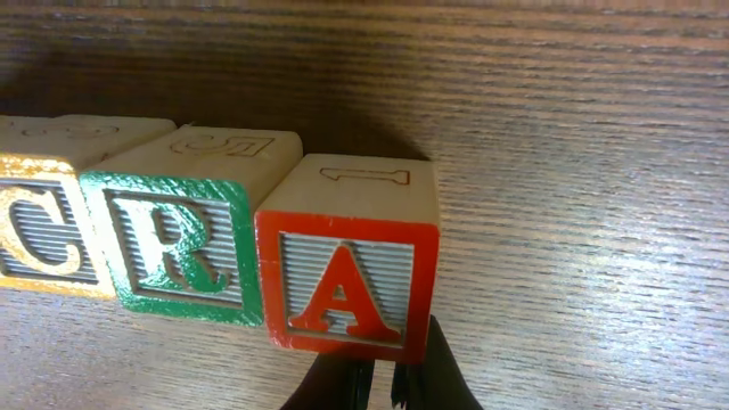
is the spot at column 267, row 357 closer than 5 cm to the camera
No
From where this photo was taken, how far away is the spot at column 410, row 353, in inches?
It's about 2.6 in away.
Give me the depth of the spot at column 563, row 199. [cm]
Roughly 8.3 cm from the viewpoint.
